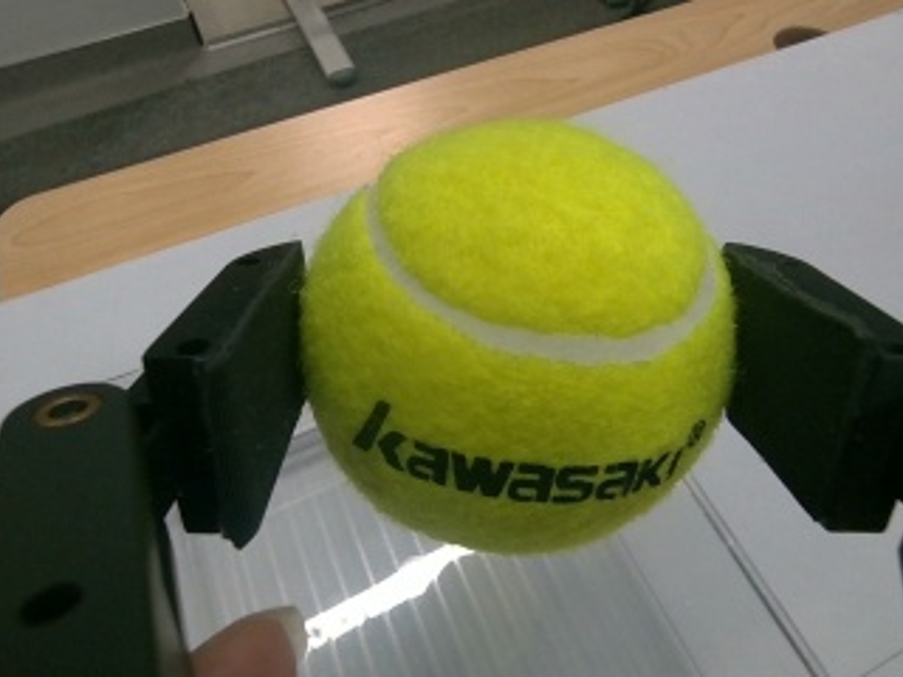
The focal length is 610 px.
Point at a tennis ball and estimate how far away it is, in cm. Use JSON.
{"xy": [517, 300], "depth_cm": 8.1}
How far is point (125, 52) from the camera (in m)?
1.598
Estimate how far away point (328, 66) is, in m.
1.505
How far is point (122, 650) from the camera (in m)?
0.047
